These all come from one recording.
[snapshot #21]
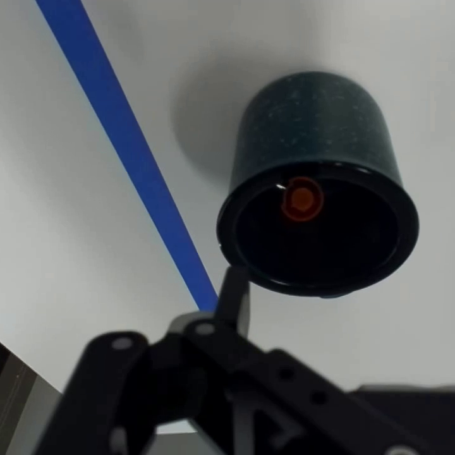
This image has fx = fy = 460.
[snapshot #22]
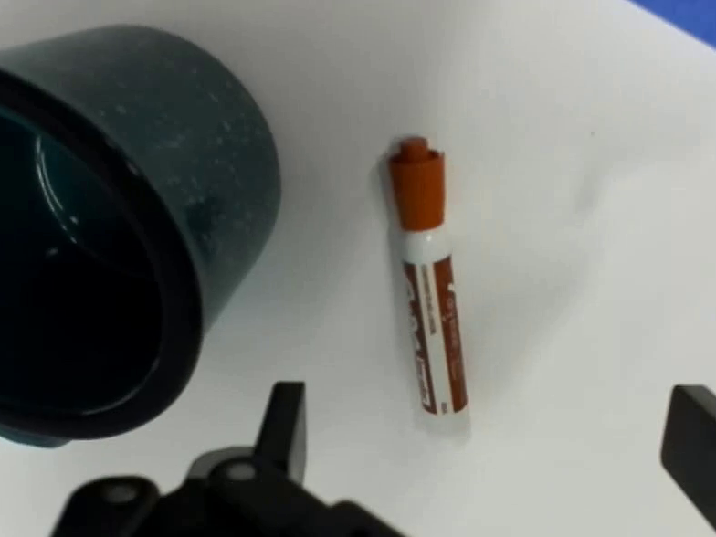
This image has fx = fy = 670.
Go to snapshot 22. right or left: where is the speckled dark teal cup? left
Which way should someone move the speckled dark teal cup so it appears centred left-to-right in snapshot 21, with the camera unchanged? left
